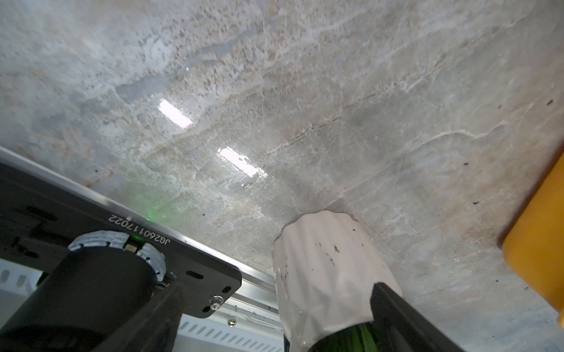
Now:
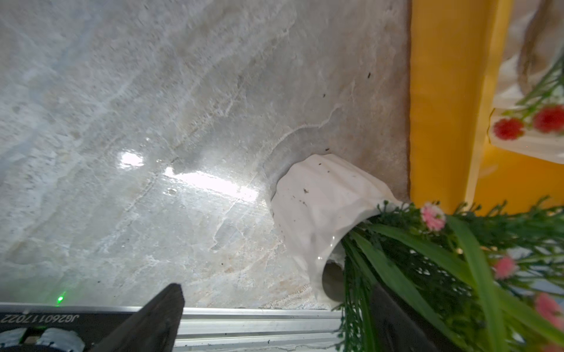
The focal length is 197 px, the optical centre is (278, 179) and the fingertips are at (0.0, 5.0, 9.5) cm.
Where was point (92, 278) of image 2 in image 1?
[200, 209]
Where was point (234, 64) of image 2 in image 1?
[447, 39]
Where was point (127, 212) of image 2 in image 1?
[266, 155]
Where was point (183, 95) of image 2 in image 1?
[385, 53]
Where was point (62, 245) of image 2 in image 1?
[195, 165]
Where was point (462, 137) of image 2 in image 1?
out of view
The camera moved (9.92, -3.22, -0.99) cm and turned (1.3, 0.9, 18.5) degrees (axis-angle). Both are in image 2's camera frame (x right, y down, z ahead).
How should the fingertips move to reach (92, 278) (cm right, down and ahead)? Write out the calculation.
Match in image 1: (200, 209)
Lens distortion: small
With the camera's turn undone = (200, 209) rotated by (-1.3, -0.9, -18.5) degrees = (210, 238)
Disparity in x = 210 - 92 = 118 px
Pixels from centre = 210 - 278 = -68 px
Depth = (focal length * move right - pixels from centre * move ahead) / disparity = (197 * 9.92 - (-68) * (-0.99)) / 118 = (1954.24 - 67.32) / 118 = 1886.92 / 118 = 16.0 cm
Right of the camera ~ -15.1 cm
Down from the camera ~ 7.5 cm
From the fingertips = (right, down, depth) - fingertips = (-15.1, 7.5, 16.0) - (0.0, 5.0, 9.5) = (-15.1, 2.5, 6.5) cm
If I closed now, would that point be between the fingertips? no
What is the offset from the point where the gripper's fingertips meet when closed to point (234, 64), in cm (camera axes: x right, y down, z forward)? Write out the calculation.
Match in image 1: (447, 39)
Lens distortion: small
With the camera's turn undone = (447, 39) rotated by (-1.3, -0.9, -18.5) degrees = (388, 3)
Disparity in x = 388 - 234 = 154 px
Pixels from centre = 388 - 278 = 110 px
Depth = (focal length * move right - pixels from centre * move ahead) / disparity = (197 * 9.92 - 110 * (-0.99)) / 154 = (1954.24 - (-108.9)) / 154 = 2063.14 / 154 = 13.4 cm
Right of the camera ~ -3.0 cm
Down from the camera ~ -7.3 cm
From the fingertips = (right, down, depth) - fingertips = (-3.0, -7.3, 13.4) - (0.0, 5.0, 9.5) = (-3.0, -12.3, 3.9) cm
If I closed now, would that point be between the fingertips? no
